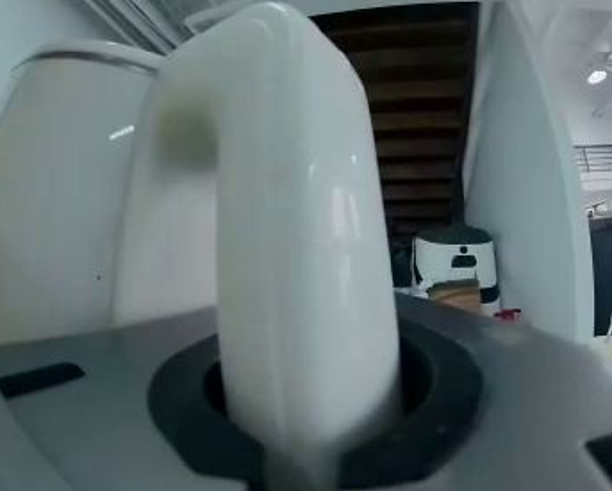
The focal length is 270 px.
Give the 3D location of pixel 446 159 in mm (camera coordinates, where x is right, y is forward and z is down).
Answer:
(1366, 2304, -765)

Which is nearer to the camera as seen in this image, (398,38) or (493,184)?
(398,38)

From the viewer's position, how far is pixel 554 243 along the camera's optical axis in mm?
1046

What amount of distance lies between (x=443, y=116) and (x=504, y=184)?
777 millimetres

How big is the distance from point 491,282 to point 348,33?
202.0 centimetres

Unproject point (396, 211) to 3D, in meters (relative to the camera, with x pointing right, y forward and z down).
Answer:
(1.008, 2.896, -0.346)

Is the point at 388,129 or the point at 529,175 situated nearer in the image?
the point at 529,175

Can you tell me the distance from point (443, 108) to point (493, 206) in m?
0.913

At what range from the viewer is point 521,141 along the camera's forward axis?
123.5 centimetres

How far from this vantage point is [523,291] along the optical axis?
1.392 metres

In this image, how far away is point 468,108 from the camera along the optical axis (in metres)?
1.727

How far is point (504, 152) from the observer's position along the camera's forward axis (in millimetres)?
1498

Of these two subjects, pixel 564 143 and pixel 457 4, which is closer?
pixel 564 143

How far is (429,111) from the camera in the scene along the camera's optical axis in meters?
1.930

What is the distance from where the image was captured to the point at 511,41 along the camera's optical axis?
1.047 m

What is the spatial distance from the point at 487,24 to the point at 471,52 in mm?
264

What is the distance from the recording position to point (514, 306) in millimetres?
1511
